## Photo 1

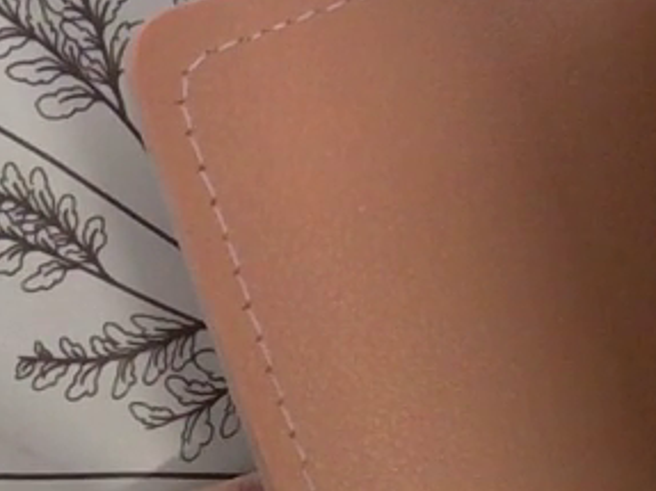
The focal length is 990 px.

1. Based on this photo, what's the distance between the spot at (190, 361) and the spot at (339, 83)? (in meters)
The distance is about 0.030 meters.
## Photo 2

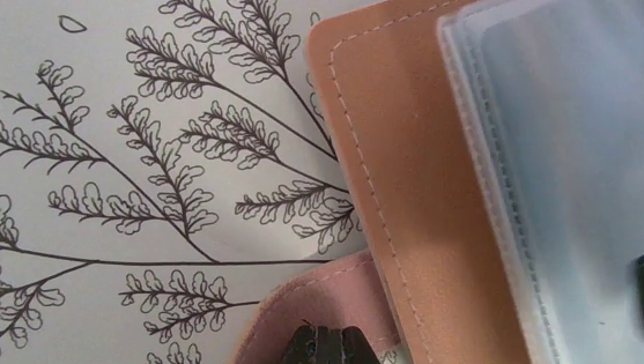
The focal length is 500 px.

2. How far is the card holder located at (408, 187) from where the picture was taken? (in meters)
About 0.093 meters.
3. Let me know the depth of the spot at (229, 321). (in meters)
Approximately 0.094 meters.
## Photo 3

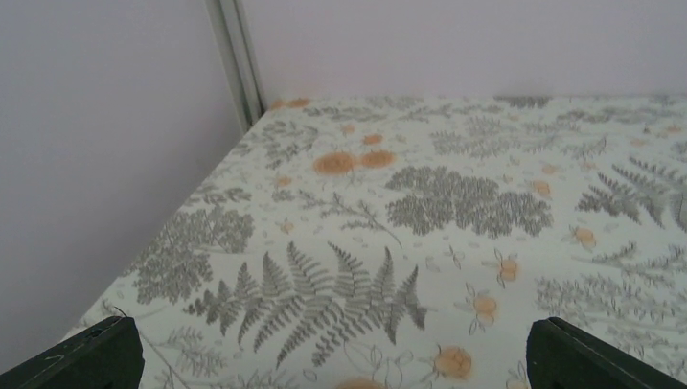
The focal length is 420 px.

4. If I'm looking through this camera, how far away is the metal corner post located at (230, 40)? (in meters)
The camera is 0.488 meters from the metal corner post located at (230, 40).
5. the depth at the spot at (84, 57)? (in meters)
0.305 meters or so.
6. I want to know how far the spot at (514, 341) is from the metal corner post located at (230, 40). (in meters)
0.435 meters
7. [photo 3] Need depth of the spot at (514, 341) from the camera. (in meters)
The depth is 0.228 meters.
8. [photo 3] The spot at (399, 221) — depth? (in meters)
About 0.319 meters from the camera.
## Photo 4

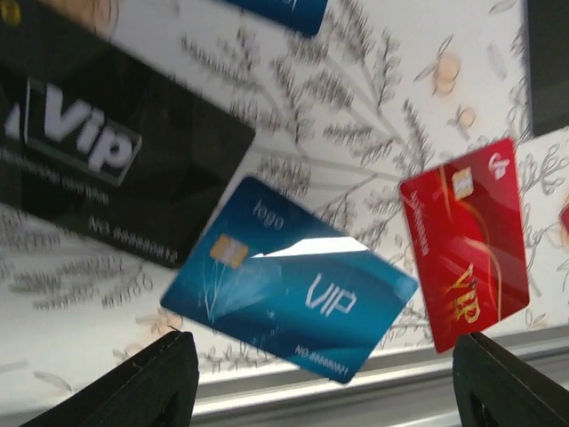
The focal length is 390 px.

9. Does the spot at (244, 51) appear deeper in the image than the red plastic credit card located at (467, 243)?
no
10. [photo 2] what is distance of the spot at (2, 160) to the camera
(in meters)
Maybe 0.081 meters.
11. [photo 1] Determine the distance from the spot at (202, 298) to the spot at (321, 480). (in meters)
About 0.022 meters apart.
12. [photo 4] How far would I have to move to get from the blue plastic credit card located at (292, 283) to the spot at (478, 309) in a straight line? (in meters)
Roughly 0.091 meters.
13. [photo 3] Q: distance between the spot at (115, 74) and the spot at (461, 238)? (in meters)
The distance is about 0.305 meters.
